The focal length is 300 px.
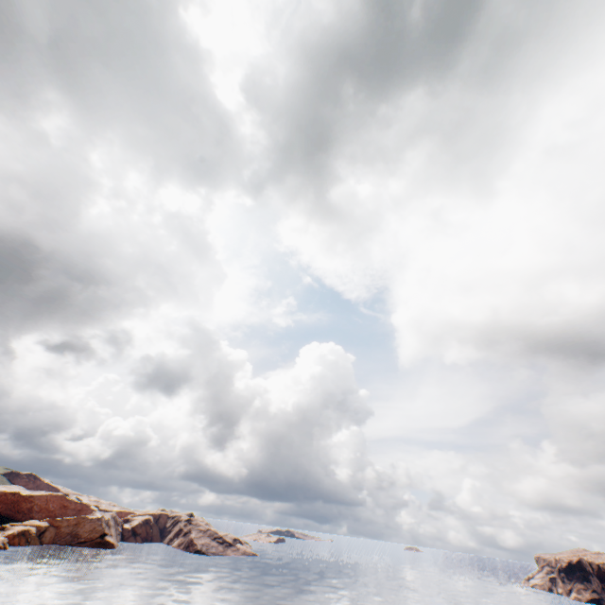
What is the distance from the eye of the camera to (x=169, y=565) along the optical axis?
79375mm

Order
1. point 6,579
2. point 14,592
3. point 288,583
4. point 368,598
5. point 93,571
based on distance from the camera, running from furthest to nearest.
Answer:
point 288,583 → point 368,598 → point 93,571 → point 6,579 → point 14,592

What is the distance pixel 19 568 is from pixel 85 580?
1501 cm

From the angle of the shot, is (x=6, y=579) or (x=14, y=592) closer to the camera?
(x=14, y=592)

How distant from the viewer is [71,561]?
229 feet

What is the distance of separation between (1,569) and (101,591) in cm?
2298

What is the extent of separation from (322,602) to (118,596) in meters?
39.4

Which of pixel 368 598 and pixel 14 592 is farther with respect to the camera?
pixel 368 598

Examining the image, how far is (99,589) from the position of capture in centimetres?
5297

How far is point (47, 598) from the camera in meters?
45.5

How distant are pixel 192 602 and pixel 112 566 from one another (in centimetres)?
3245

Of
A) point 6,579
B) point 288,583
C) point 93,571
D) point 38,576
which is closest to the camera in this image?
point 6,579

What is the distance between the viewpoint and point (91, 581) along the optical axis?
2229 inches

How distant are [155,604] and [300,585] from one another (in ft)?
137

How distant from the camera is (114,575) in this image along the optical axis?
63.4m

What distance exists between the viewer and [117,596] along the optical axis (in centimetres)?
5028

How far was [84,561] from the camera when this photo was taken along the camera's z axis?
71500 mm

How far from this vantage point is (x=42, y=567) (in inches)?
2441

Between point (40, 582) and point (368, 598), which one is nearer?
point (40, 582)

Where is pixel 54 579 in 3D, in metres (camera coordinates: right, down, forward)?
(-45.50, 50.70, 55.47)

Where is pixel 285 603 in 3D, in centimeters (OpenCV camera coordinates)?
(-322, 5857, 5884)

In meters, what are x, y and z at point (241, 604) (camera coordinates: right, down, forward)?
(-11.02, 54.60, 54.69)

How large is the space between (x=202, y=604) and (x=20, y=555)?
51805 millimetres
